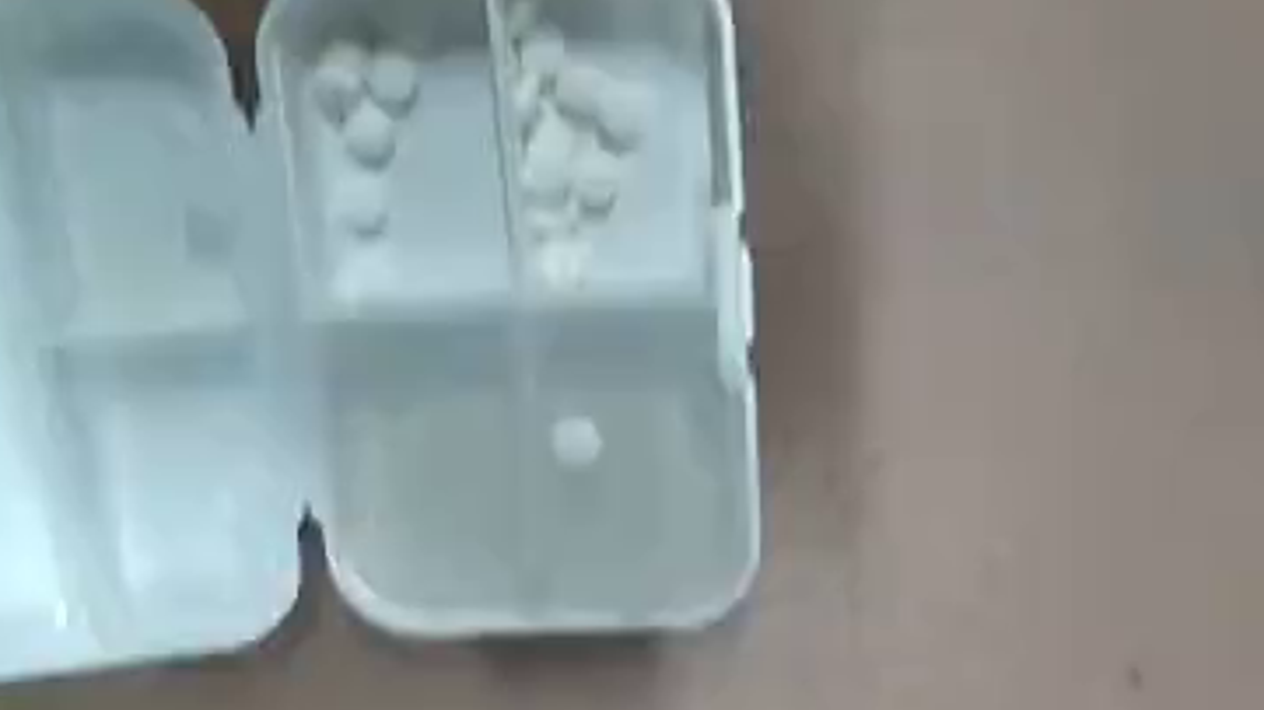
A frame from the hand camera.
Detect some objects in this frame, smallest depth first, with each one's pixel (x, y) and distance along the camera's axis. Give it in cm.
1. white pill: [544, 54]; 21.1 cm
2. white pill: [579, 89]; 21.3 cm
3. white pill: [337, 82]; 21.3 cm
4. white pill: [393, 78]; 21.3 cm
5. white pill: [624, 110]; 21.3 cm
6. white pill: [365, 131]; 21.6 cm
7. white pill: [596, 176]; 21.6 cm
8. white pill: [544, 169]; 21.6 cm
9. white pill: [547, 225]; 21.8 cm
10. white pill: [561, 264]; 21.8 cm
11. white pill: [358, 201]; 21.9 cm
12. white pill: [575, 442]; 22.2 cm

